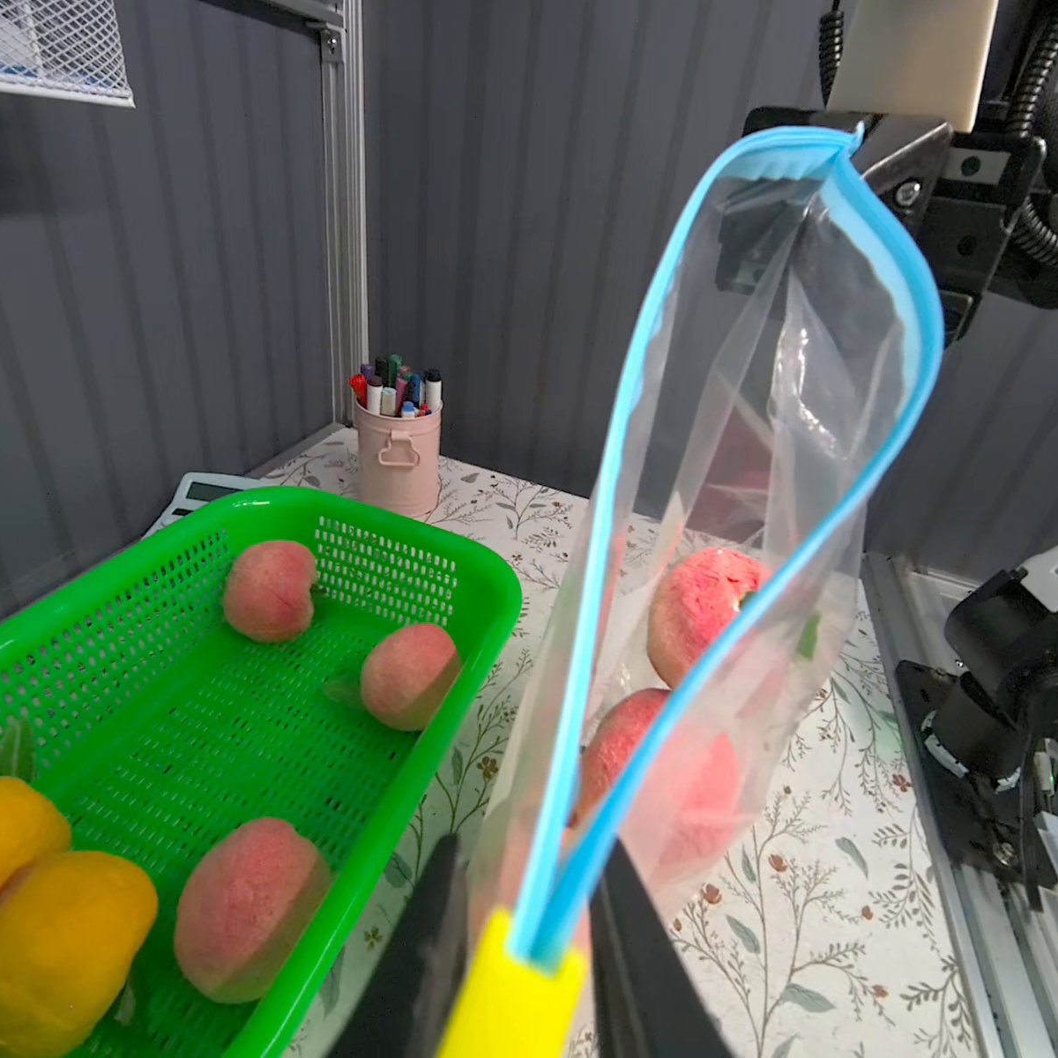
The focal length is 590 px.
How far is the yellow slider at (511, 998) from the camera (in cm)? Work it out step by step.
Real span: about 1.3 cm
Edge pixels: (464, 981), (572, 1022)
Span in the image = sqrt((572 - 464)^2 + (1022 - 981)^2) = 116 px
Distance from the camera = focal length * real span / span in the image = 590 * 1.3 / 116 = 6.6 cm
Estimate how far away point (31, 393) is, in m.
0.47
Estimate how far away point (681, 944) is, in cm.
35.2
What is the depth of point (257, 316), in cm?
68.4
